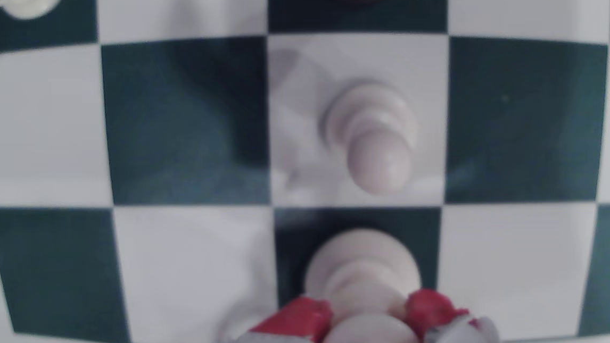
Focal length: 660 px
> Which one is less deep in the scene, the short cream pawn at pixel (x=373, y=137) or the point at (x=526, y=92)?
The short cream pawn at pixel (x=373, y=137).
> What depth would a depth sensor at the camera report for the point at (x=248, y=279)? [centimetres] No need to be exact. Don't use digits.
Fifteen centimetres.
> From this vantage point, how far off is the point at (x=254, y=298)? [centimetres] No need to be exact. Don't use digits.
Fifteen centimetres.
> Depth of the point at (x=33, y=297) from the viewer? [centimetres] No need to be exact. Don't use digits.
Fifteen centimetres.
